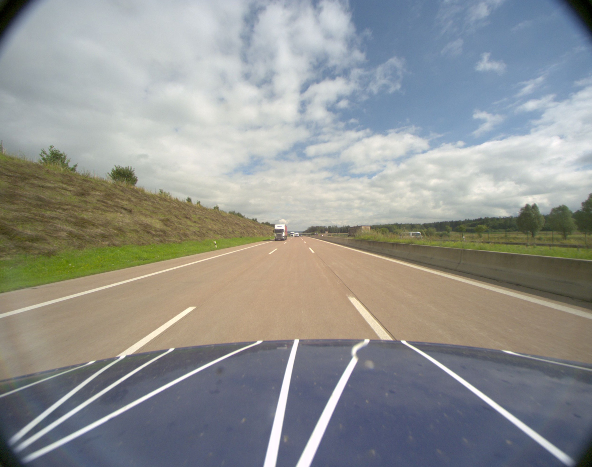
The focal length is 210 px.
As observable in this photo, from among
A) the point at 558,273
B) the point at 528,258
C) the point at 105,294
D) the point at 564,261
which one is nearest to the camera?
the point at 558,273

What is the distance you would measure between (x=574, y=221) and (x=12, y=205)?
9653 centimetres

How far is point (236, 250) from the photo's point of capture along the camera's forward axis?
23.1 m

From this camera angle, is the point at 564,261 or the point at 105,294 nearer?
the point at 564,261

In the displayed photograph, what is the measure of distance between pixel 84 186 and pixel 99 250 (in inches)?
580

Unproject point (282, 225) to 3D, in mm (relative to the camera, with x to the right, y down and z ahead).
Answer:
(-3636, -2622, 51763)

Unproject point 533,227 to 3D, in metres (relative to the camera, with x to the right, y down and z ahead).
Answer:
(72.19, -2.50, 63.40)

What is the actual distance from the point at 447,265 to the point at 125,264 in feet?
59.1

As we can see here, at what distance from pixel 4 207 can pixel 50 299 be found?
13.8m

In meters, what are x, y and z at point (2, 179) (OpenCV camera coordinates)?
(-21.94, -4.16, 15.47)

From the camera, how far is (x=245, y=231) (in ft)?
212

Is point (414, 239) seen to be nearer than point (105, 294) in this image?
No

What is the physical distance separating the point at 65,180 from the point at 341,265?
29.5 meters

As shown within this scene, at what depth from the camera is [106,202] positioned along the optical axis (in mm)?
22371

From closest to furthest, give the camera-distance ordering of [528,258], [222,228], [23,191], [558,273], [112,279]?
1. [558,273]
2. [528,258]
3. [112,279]
4. [23,191]
5. [222,228]

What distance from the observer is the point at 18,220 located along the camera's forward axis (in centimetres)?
1271

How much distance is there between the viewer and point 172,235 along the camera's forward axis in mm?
25495

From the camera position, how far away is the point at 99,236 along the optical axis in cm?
1623

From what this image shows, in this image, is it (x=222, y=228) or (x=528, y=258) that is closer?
(x=528, y=258)

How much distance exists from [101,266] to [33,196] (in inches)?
423

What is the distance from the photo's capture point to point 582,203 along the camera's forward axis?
5199cm

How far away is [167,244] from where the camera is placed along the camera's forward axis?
22300 millimetres

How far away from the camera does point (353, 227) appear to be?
67.9 meters
